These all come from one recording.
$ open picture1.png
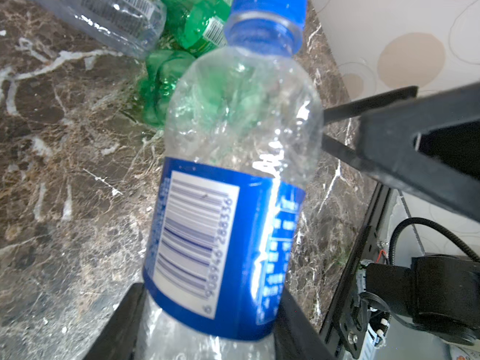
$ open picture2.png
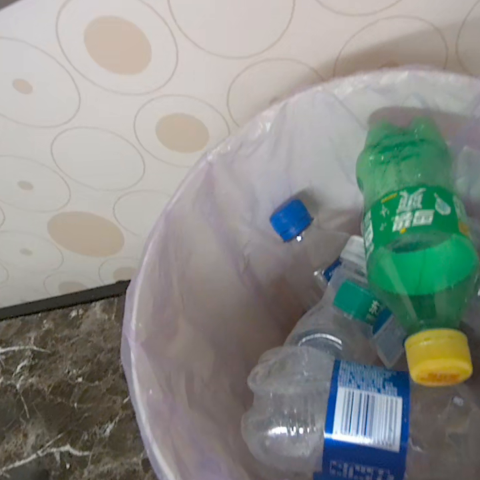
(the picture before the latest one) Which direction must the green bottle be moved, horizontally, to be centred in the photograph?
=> Right.
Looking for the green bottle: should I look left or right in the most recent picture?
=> Right.
